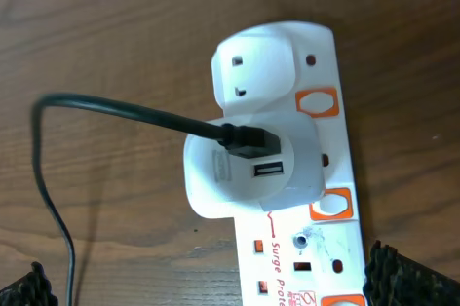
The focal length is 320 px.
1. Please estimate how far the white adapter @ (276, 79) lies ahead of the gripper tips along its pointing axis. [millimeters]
106 mm more.
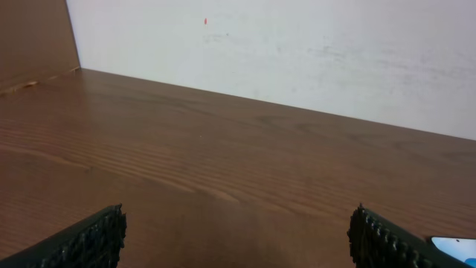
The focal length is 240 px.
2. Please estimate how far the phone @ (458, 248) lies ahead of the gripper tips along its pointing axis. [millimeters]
129 mm more.
